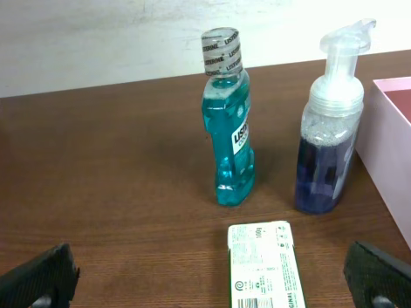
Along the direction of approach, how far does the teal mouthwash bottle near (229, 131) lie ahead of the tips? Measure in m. 0.167 m
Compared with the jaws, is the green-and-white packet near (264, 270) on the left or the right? right
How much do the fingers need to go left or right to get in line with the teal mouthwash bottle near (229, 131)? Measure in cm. 1.4 cm right
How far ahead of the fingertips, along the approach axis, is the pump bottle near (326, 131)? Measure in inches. 5.8 in
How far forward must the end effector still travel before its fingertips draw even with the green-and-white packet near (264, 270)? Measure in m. 0.096 m
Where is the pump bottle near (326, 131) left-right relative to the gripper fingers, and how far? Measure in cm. 9.3 cm right
